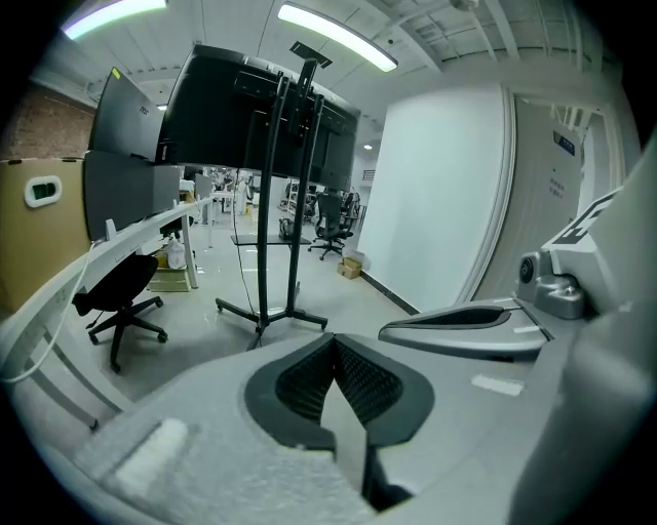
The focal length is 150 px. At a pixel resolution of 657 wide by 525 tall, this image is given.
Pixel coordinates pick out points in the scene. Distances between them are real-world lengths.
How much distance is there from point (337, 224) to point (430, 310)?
1.607 metres

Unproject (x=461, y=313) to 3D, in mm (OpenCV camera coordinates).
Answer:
(96, 40, 90)

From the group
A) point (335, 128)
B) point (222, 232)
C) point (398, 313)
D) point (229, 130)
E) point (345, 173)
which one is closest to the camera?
point (229, 130)

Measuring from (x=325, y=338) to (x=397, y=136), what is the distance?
212.1 centimetres

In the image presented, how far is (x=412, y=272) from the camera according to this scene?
1415mm

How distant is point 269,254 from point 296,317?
4.668ft

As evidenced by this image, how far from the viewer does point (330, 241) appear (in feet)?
8.082

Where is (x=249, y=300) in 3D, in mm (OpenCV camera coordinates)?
(-654, 345, 1173)

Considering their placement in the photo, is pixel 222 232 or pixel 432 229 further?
pixel 222 232

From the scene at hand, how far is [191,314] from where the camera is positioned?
0.865 meters

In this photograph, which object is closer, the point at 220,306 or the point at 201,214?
the point at 220,306

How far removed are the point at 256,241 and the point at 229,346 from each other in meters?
0.651

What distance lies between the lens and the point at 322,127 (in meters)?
0.743

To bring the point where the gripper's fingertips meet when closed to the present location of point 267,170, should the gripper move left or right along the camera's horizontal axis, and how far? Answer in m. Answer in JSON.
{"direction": "left", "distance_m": 0.288}

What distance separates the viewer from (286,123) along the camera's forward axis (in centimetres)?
61.7

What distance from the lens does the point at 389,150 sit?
1537 millimetres

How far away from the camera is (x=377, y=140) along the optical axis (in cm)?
305.7

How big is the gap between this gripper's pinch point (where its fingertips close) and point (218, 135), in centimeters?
87.8

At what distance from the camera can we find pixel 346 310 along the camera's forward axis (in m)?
1.336

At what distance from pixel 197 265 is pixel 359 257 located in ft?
6.432

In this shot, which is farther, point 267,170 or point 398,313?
point 398,313

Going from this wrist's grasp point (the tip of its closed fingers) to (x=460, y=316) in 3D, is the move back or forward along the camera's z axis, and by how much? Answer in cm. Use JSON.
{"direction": "back", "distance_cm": 1.9}

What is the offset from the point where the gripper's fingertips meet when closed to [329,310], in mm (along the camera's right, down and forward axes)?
(-11, 389, 1191)

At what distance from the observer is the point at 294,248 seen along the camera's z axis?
870mm

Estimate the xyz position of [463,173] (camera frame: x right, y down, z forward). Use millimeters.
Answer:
(1091, -698, 931)

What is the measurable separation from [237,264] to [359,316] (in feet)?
4.925

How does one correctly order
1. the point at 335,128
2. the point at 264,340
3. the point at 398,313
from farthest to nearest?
the point at 398,313 → the point at 264,340 → the point at 335,128
